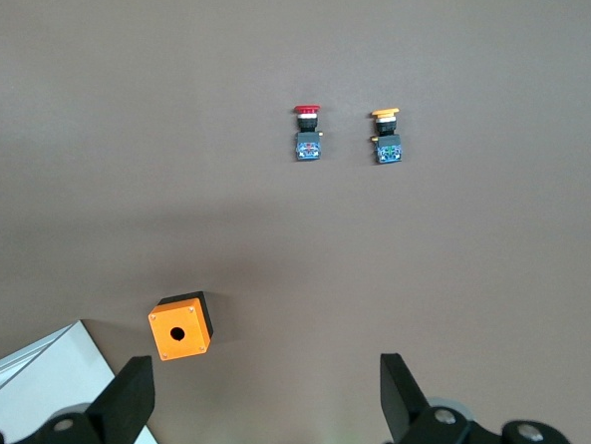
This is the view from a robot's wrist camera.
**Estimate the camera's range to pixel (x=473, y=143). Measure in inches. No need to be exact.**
23 inches

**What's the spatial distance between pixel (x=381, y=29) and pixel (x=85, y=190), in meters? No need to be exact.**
0.50 meters

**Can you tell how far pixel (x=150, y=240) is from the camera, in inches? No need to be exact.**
24 inches

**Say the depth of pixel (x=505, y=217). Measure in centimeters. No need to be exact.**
61 centimeters

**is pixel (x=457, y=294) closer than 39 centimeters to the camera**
no

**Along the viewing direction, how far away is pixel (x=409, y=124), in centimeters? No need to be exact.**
58 centimeters

